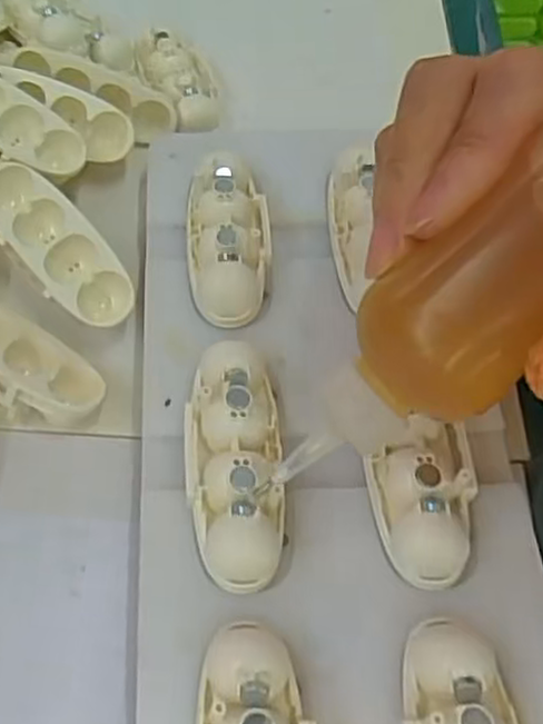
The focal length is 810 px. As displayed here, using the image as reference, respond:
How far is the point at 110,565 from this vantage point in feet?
0.750

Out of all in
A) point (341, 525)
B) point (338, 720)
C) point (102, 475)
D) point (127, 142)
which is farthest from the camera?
point (127, 142)

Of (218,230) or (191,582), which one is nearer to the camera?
(191,582)

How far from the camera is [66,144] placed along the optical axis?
0.264m

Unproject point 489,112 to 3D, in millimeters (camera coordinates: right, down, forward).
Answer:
(46, -54, 172)

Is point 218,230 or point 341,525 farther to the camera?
point 218,230

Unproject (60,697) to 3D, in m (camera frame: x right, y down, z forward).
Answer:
(-0.053, 0.082, 0.213)

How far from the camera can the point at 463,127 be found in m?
0.177

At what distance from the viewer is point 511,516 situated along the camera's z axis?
8.78 inches

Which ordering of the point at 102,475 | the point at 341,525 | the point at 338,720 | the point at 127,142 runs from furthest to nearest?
the point at 127,142, the point at 102,475, the point at 341,525, the point at 338,720

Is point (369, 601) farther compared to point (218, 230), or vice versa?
point (218, 230)

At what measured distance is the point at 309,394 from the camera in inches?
9.26

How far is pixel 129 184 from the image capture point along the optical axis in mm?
293

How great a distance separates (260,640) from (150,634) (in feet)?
0.087

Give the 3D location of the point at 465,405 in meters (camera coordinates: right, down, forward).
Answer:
(0.040, 0.008, 0.178)

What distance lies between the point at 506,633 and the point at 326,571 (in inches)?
1.69

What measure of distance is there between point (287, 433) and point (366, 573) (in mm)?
41

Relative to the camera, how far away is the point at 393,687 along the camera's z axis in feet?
0.662

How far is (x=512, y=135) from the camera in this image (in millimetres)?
171

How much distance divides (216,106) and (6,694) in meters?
0.207

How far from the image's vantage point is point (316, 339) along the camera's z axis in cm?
24.1
